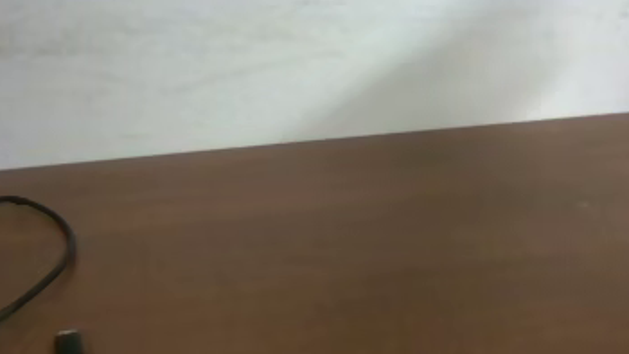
Input: Need the closer of the white wall at [297, 17] and pixel [9, 252] to the camera.
Output: Pixel [9, 252]
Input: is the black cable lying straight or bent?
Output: It's bent into a curve at the left edge.
Input: how far is pixel [182, 202] from pixel [484, 150] in real life
Output: 31.5 centimetres
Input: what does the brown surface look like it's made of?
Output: wood or wood laminate
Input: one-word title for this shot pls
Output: Tabletop
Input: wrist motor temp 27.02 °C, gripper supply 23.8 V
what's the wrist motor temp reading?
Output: 27.02 °C
Input: how far between the white wall at [297, 17] and pixel [563, 108]
Output: 33.5 centimetres
